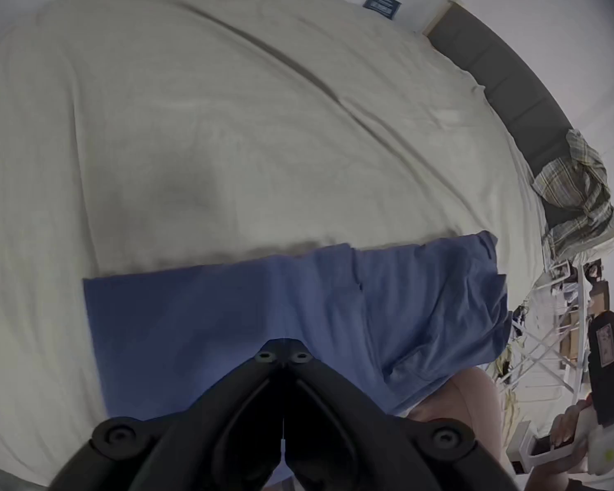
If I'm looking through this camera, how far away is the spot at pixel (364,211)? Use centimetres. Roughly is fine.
About 24 centimetres

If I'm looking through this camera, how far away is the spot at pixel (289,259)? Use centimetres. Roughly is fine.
About 18 centimetres

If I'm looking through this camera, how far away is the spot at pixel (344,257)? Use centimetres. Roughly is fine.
About 20 centimetres

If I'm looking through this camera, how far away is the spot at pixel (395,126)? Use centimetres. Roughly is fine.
About 31 centimetres

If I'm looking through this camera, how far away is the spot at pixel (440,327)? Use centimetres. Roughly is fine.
About 20 centimetres

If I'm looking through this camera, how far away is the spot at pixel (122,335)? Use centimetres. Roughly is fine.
About 12 centimetres

